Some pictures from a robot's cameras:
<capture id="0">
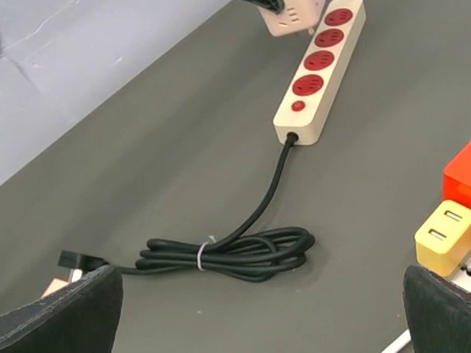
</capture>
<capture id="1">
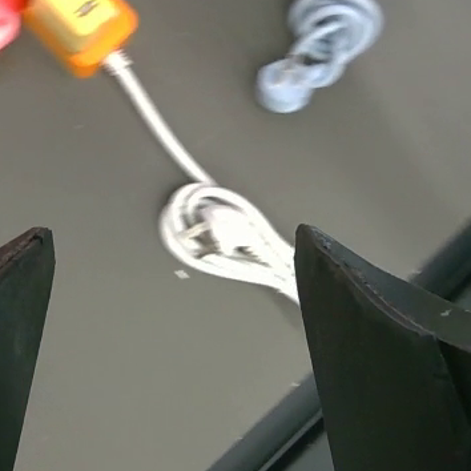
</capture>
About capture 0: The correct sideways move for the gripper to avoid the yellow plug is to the left.
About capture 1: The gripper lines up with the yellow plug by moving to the left.
